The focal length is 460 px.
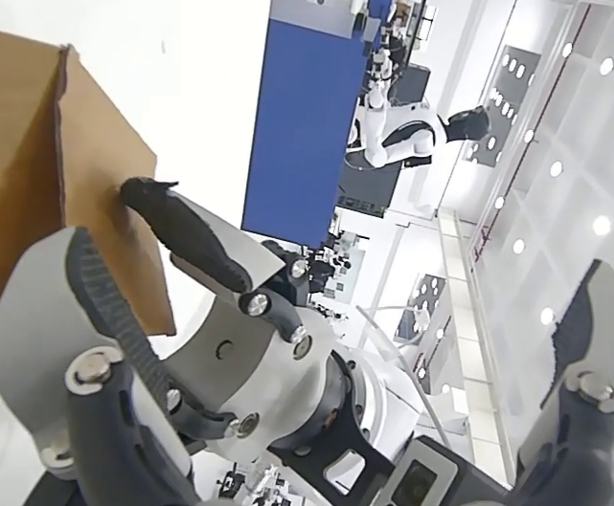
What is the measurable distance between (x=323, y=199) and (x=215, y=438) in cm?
116.5

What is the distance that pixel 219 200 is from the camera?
24.28 inches

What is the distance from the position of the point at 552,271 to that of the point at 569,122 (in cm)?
293.3

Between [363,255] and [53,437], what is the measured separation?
8.791 meters

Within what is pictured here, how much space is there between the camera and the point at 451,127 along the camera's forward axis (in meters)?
2.530

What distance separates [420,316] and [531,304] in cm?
213.3

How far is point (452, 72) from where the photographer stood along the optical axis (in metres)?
8.373

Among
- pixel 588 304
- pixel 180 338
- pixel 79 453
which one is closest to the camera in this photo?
pixel 79 453

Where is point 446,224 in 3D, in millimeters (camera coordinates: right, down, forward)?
(2673, -548, 8571)

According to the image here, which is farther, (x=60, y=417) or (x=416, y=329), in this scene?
(x=416, y=329)

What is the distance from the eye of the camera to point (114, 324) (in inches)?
3.72

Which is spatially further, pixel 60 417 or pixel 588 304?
pixel 588 304

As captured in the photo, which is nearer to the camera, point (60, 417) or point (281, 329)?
point (60, 417)

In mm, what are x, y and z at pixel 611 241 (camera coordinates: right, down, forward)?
(5457, -204, 7682)

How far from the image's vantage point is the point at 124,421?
7.4 centimetres

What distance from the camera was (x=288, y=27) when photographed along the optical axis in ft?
3.578

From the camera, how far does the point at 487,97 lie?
845.3 centimetres

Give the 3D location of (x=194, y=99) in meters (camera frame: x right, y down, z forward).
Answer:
(-0.107, -0.146, 0.444)

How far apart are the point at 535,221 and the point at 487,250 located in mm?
1149

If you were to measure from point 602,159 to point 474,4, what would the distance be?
3.699 metres

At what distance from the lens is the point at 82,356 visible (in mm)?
82

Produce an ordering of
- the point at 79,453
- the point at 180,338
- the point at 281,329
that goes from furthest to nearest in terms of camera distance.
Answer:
the point at 180,338 > the point at 281,329 > the point at 79,453

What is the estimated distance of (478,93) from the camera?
27.742 feet
